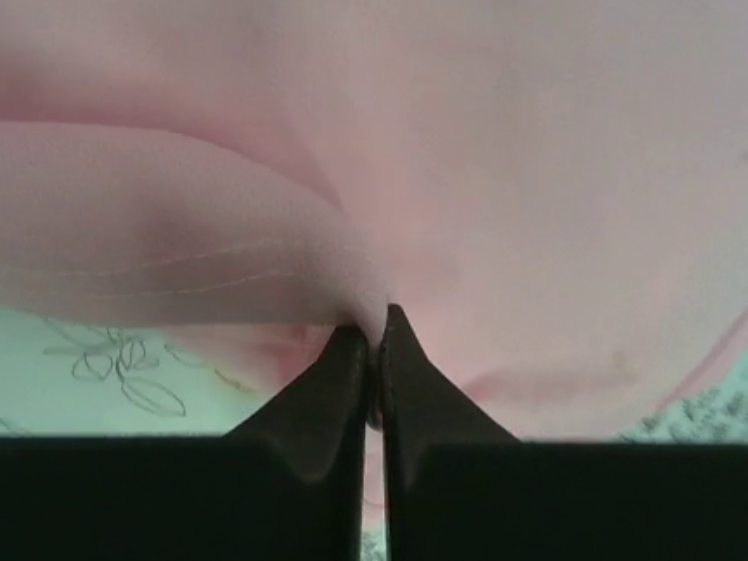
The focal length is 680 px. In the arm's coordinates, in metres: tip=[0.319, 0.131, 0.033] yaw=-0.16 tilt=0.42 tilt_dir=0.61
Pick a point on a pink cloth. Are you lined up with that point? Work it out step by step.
Pink cloth: at (548, 77)
Spot straight below the gripper: (352, 269)
Offset right in the image ≈ 0.049 m
Offset up in the image ≈ 0.040 m
Image right, in the arm's axes = (cos(yaw), sin(yaw)) = (cos(-0.16), sin(-0.16)) = (0.987, -0.159)
Image up, in the arm's axes = (-sin(yaw), cos(yaw)) = (0.159, 0.987)
Move = offset right × image right + offset up × image up = 0.049 × (0.987, -0.159) + 0.040 × (0.159, 0.987) = (0.055, 0.032) m
New position = tip + move = (0.319, 0.131) + (0.055, 0.032) = (0.374, 0.163) m
Length of the move = √(0.055² + 0.032²) = 0.064 m
Lined up (within 0.02 m)? 0.064 ≥ 0.02, so no
